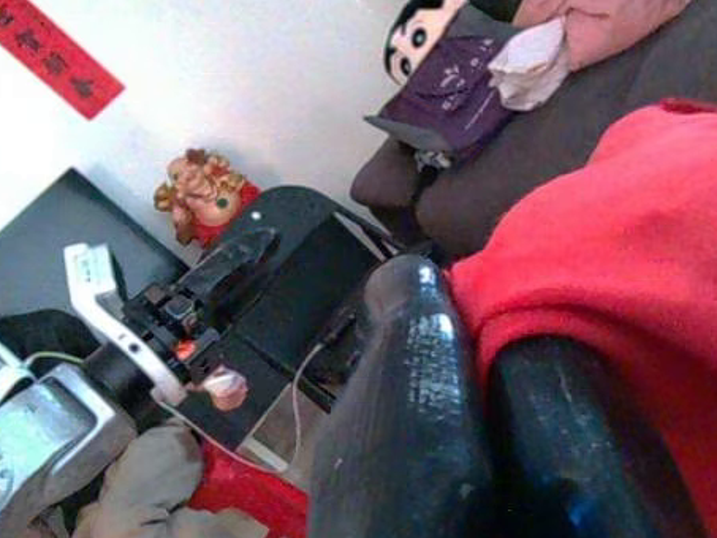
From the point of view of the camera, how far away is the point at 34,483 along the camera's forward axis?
1.112 feet

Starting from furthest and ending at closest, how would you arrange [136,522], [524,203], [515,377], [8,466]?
[136,522] → [8,466] → [524,203] → [515,377]

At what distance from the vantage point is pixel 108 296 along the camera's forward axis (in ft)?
1.284

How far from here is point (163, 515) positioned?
1017 millimetres

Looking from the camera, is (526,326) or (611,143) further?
(611,143)

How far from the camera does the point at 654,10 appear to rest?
1014 mm

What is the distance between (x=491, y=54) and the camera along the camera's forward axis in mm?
1220

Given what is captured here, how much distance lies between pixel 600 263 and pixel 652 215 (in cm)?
1.0

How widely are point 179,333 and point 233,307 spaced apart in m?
0.047

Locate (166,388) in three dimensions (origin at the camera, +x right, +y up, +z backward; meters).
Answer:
(-0.115, -0.072, -0.391)

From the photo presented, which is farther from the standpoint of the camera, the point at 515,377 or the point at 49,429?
the point at 49,429

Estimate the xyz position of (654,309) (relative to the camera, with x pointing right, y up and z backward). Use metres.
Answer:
(0.031, -0.004, -0.065)

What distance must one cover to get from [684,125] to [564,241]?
4.3cm

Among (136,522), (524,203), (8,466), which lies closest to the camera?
(524,203)

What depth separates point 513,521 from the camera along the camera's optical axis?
6.2 cm

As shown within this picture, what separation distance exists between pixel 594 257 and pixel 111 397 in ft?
1.177

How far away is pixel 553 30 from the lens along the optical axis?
1.109m

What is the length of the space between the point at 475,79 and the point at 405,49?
203 millimetres

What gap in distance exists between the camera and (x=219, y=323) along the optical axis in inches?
16.78

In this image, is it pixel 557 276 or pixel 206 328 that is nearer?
pixel 557 276

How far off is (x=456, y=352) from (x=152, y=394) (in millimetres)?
363

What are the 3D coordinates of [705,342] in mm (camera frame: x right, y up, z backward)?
(37, -8, -65)

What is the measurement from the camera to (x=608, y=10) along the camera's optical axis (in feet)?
3.405
